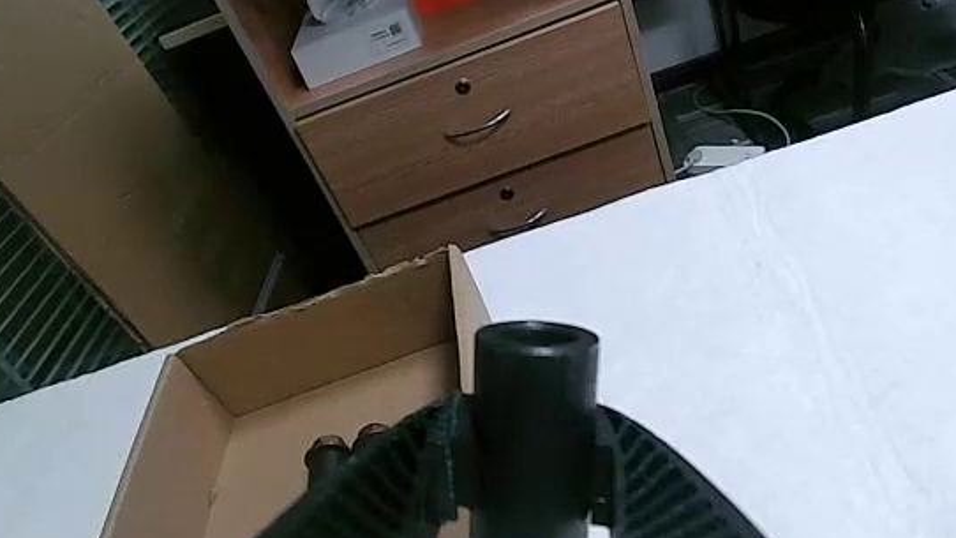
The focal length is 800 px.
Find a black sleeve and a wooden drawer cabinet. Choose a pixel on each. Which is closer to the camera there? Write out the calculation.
Black sleeve: at (535, 415), depth ~ 12.9 cm
Wooden drawer cabinet: at (471, 115), depth ~ 97.1 cm
Depths: 12.9 < 97.1
Closer to the camera: black sleeve
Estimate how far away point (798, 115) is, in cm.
134.6
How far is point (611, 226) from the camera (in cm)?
40.4
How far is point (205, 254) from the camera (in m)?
1.092
